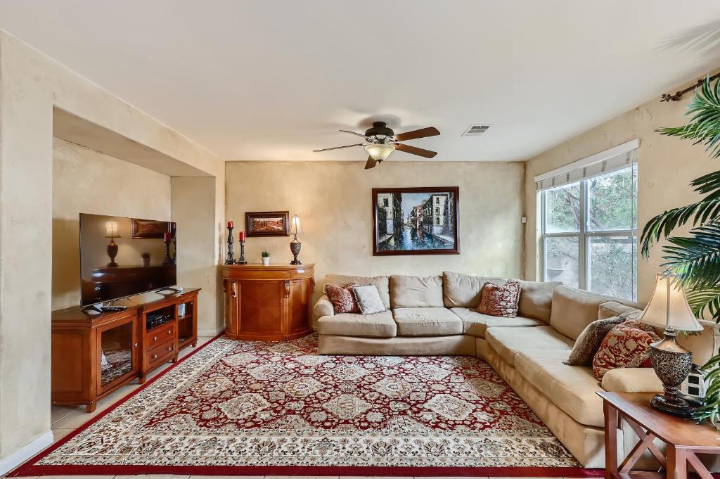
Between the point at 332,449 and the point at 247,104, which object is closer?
the point at 332,449

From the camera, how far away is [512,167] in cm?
505

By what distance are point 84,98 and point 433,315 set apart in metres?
3.92

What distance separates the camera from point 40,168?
7.02 ft

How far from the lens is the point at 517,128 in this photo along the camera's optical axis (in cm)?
354

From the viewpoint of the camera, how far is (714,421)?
1601mm

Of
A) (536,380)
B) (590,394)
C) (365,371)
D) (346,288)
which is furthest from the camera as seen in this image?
(346,288)

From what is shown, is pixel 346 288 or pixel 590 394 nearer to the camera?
pixel 590 394

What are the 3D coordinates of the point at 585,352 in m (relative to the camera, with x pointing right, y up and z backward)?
(1.70, -0.85, -2.42)

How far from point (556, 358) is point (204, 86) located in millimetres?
3551

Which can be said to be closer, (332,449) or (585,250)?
(332,449)

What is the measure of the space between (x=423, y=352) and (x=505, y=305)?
3.90 ft

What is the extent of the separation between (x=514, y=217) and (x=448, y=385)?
122 inches

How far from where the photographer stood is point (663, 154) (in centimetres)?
270

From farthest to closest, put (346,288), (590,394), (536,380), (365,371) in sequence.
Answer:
1. (346,288)
2. (365,371)
3. (536,380)
4. (590,394)

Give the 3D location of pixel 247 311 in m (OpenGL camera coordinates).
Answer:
(-1.56, -1.01, -4.46)

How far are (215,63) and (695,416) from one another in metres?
3.39

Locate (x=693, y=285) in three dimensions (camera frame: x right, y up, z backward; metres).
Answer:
(1.70, -0.23, -1.63)

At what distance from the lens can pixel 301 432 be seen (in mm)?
2314

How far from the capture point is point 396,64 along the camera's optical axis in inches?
87.7

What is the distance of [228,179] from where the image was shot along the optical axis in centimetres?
498

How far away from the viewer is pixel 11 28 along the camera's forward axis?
187 cm

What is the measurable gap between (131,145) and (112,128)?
461 mm
